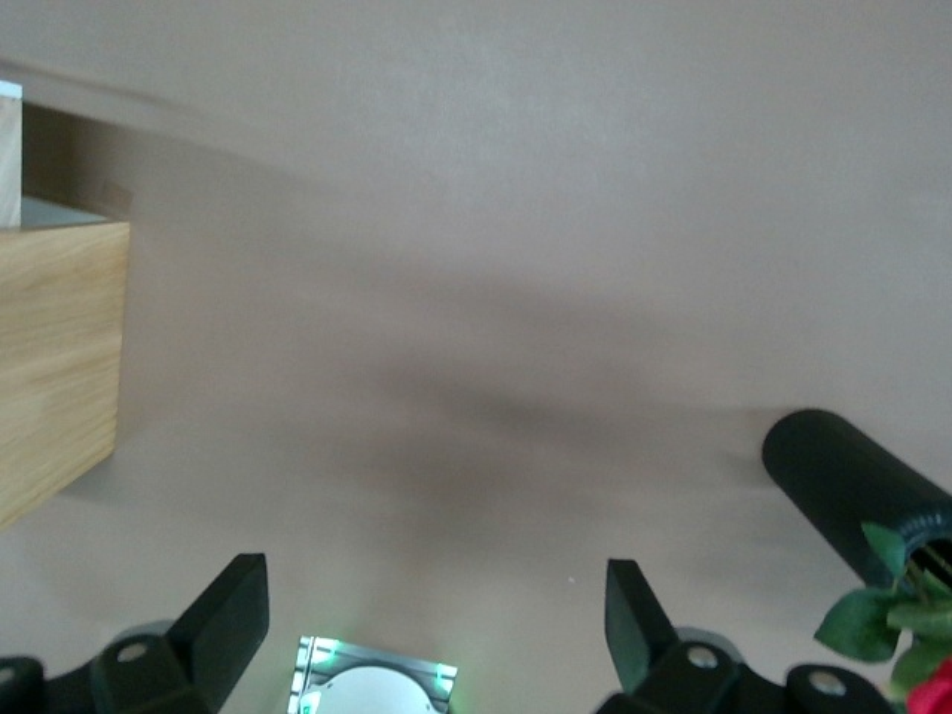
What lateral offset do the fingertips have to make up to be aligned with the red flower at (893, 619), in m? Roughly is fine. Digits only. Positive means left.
-0.27

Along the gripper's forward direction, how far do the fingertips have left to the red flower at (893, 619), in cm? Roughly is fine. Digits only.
17

